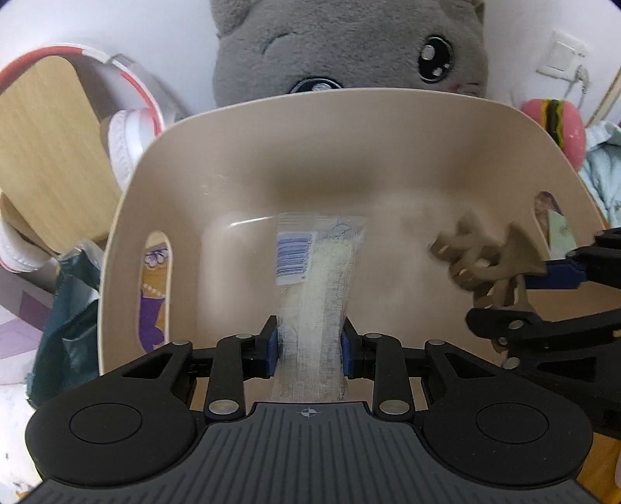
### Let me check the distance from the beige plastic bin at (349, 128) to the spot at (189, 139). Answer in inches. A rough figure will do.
~4 inches.

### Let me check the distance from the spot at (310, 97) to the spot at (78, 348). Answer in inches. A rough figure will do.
~10 inches.

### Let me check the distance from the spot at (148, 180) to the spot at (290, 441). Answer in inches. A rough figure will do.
~7 inches.

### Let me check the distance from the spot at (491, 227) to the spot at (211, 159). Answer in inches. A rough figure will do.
~9 inches.

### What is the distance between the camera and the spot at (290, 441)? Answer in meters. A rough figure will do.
~0.05 meters.

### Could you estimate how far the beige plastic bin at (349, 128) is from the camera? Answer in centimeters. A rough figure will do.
~19 centimeters.

